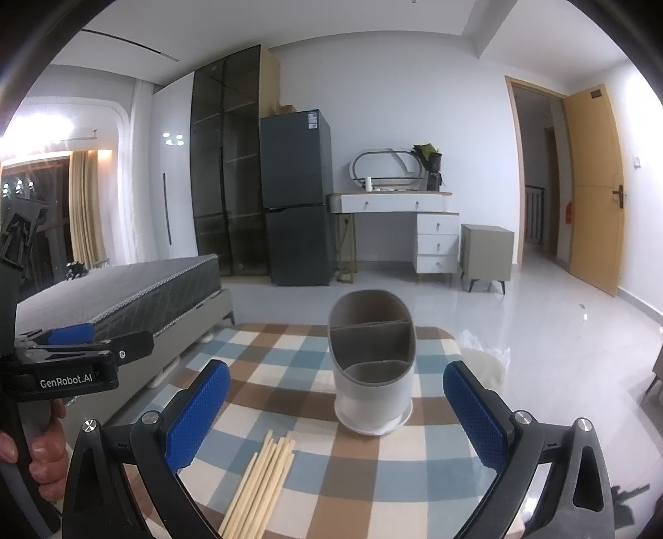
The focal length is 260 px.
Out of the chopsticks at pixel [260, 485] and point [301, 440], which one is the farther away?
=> Point [301, 440]
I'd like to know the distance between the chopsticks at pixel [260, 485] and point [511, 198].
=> 271 centimetres
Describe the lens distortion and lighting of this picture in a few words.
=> Wide-angle fisheye view, brightly lit indoors
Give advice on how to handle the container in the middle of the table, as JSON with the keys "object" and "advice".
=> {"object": "grey and white divided container", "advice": "grip it gently around the sides and keep it upright so it does not tip over"}
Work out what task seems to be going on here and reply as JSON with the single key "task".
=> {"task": "picking up the wooden sticks and placing them in the divided holder"}
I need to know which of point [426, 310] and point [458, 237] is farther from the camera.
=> Point [458, 237]
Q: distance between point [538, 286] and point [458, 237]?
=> 91 centimetres
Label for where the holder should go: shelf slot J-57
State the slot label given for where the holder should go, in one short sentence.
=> The holder should go in shelf slot J-57.
